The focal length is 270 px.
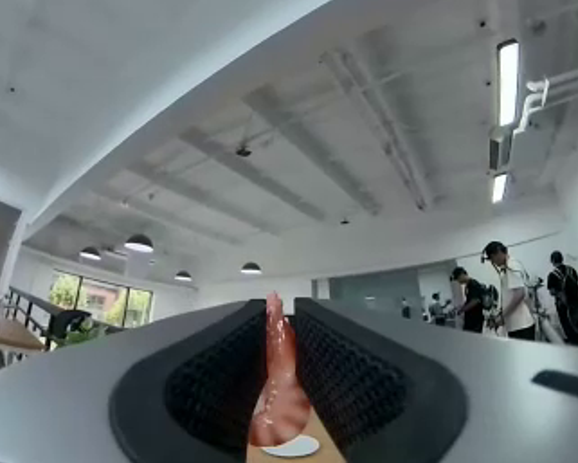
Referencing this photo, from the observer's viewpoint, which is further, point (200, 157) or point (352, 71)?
point (200, 157)

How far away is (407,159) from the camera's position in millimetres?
4025

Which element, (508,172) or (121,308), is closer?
(508,172)

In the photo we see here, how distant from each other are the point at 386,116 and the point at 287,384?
355.7 cm

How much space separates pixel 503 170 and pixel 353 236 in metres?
3.758

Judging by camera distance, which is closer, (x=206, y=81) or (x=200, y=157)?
(x=206, y=81)

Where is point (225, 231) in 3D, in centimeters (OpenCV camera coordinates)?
(-176.4, 2.9, 757.2)

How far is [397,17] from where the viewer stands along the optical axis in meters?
0.835

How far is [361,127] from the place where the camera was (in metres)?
3.740

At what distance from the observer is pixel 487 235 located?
520.9 cm

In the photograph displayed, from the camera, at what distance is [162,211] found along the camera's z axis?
6056mm

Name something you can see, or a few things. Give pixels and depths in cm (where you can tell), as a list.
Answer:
- small white plate [287,449]
- orange-pink shrimp [274,377]: 11.5 cm

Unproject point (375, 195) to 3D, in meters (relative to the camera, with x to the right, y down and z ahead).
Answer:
(1.956, -0.770, 5.975)

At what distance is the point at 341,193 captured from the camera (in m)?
5.939

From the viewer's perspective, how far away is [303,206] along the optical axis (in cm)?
631.8

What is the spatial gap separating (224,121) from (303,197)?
2899 millimetres

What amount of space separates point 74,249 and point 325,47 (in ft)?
25.562

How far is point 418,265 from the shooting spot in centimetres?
588.8
